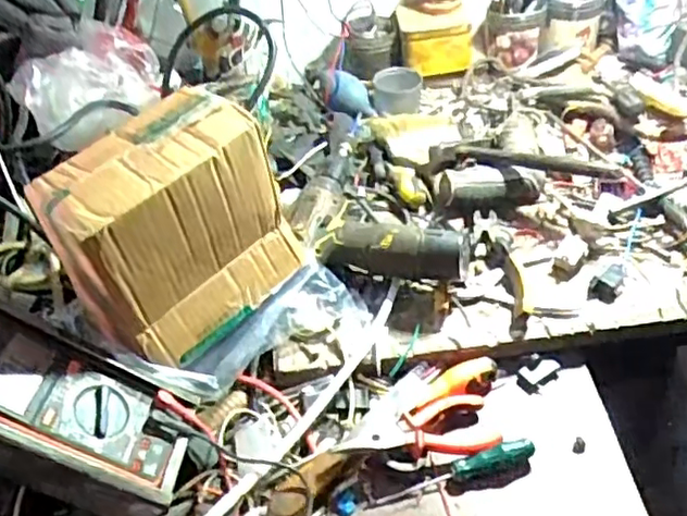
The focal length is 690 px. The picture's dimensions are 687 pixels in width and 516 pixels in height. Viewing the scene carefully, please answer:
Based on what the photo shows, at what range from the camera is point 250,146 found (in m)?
0.558

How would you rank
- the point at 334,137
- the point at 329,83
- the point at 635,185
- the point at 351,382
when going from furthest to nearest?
the point at 329,83
the point at 334,137
the point at 635,185
the point at 351,382

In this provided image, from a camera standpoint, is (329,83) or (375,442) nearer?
(375,442)

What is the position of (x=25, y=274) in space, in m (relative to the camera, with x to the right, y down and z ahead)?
(-0.318, 0.017, 0.686)

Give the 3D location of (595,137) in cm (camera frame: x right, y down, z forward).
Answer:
(31.2, -14.9, 85.1)

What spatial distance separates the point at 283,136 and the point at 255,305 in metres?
0.408

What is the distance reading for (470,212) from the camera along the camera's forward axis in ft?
2.455

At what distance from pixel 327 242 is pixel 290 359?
122 millimetres

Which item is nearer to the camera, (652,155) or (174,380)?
(174,380)

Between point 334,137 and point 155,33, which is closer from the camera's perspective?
point 334,137

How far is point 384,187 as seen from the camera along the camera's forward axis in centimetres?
82.4

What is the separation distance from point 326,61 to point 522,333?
648 mm

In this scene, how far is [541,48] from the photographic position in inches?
41.29

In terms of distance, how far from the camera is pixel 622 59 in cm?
104.3

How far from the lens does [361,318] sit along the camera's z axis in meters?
0.646

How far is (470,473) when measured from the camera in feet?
1.815

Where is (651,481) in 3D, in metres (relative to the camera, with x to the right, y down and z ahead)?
(0.571, 0.414, 1.272)

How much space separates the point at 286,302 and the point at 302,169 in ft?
0.784

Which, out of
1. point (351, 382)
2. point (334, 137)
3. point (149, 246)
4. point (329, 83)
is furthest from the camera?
point (329, 83)

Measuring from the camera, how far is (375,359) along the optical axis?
62.2 cm

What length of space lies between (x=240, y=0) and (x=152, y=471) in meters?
0.753

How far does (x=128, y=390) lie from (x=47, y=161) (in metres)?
0.381

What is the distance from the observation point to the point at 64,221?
491 mm
